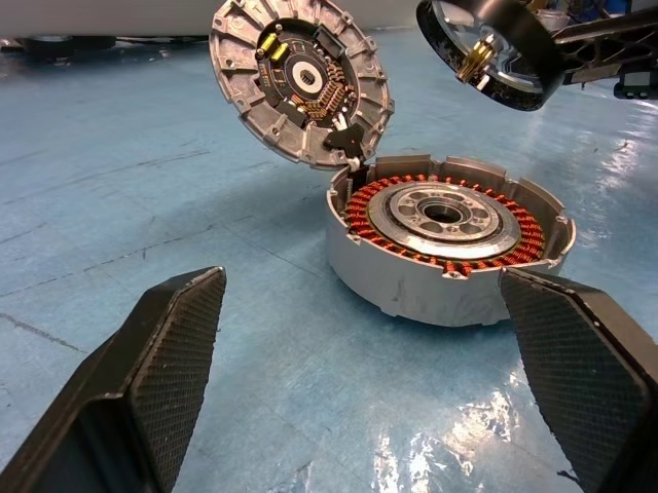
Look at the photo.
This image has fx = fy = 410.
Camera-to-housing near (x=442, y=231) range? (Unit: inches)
5.9
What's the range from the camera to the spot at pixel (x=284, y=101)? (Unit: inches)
6.9
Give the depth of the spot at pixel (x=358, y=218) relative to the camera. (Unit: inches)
6.3
